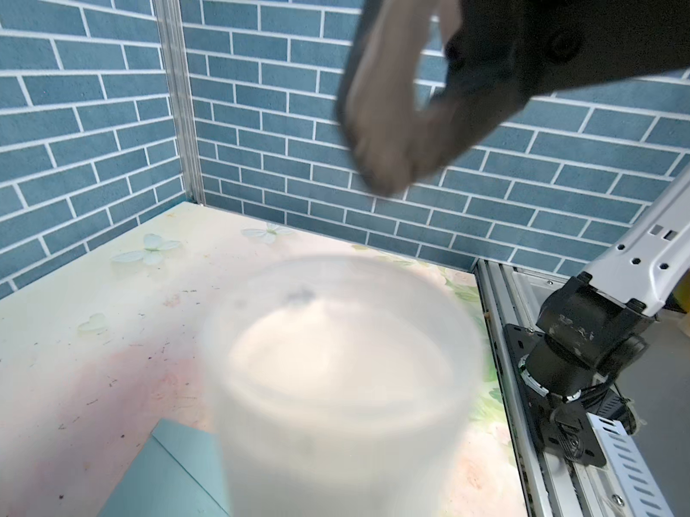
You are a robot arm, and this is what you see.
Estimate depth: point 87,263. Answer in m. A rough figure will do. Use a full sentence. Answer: The estimated depth of point 87,263 from the camera is 0.47 meters.
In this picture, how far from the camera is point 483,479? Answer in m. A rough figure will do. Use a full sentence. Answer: The distance between the camera and point 483,479 comes out to 0.30 meters.
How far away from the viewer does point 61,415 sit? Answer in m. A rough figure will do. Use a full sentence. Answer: The picture puts point 61,415 at a depth of 0.27 meters.
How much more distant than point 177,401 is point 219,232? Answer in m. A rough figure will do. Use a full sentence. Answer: The distance from the camera to point 219,232 exceeds that to point 177,401 by 0.31 meters.
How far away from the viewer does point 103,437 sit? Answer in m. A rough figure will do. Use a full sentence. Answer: The z-distance from the camera to point 103,437 is 0.26 meters.
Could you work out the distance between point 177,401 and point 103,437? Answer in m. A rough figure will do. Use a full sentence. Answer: The 3D distance between point 177,401 and point 103,437 comes to 0.07 meters.
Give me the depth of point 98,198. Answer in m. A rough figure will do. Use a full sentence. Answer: Relative to the camera, point 98,198 sits at a depth of 0.52 meters.
